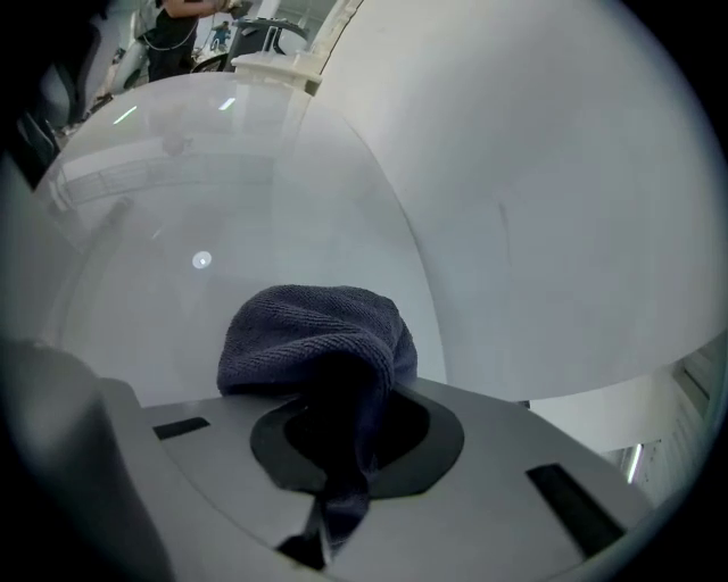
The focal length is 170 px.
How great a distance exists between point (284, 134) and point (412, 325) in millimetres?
305

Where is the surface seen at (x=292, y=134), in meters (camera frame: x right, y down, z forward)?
(-0.106, -0.221, 0.194)

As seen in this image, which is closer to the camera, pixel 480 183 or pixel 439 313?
pixel 480 183

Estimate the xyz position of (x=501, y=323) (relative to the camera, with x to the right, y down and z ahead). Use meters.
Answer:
(0.136, 0.038, 0.145)

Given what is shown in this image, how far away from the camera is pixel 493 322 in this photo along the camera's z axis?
0.153 m

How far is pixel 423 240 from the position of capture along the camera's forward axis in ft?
0.726

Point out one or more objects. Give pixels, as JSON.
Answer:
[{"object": "dark blue cloth", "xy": [320, 335]}, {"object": "white tabletop", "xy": [172, 206]}]

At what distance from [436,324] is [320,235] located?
0.532ft

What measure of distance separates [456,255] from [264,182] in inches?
8.72

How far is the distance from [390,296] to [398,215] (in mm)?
130

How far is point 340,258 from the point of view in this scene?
159mm

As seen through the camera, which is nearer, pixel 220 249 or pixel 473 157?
pixel 220 249

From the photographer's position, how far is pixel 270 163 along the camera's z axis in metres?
0.157

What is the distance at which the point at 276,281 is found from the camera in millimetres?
122

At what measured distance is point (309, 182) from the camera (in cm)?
17.6

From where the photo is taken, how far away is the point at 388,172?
0.853 feet

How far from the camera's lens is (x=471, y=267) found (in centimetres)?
17.0

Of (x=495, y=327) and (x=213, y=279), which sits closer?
(x=213, y=279)
